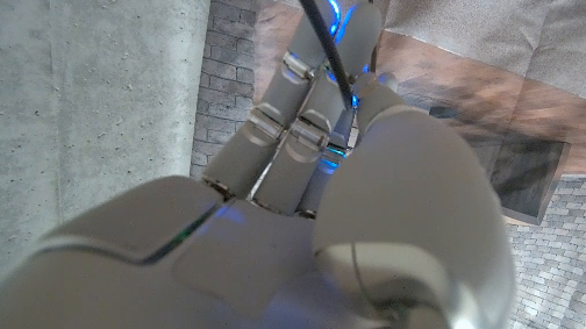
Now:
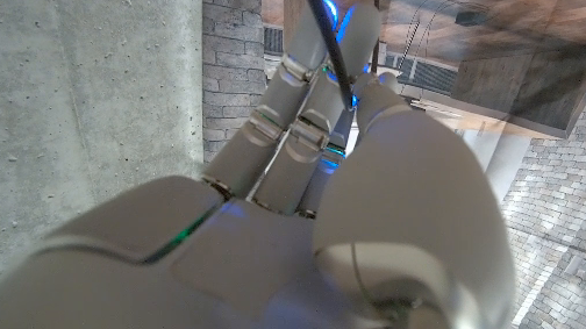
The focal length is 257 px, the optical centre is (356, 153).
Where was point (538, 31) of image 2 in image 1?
[503, 127]
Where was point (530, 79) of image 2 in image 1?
[500, 168]
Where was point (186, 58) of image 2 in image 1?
[179, 132]
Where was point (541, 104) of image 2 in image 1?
[511, 191]
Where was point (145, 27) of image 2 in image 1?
[142, 107]
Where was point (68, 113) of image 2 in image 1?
[50, 192]
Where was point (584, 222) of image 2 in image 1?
[567, 310]
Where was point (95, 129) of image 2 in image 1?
[76, 206]
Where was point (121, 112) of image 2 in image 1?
[105, 187]
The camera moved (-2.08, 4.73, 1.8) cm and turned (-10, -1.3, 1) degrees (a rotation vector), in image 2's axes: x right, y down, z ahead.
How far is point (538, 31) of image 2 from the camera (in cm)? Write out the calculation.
Same point in image 1: (503, 127)
Lens distortion: small, but non-square pixels can throw off triangulation
Depth by eye: about 35.6 cm
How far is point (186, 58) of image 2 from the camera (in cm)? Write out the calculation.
Same point in image 1: (179, 132)
Lens distortion: small, but non-square pixels can throw off triangulation
Depth by eye: about 52.6 cm
